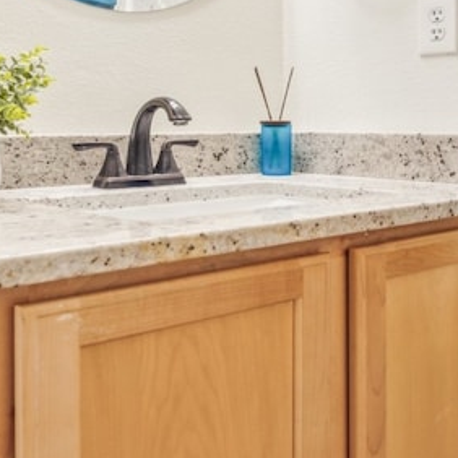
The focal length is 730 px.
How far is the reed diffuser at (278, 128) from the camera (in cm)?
158.6
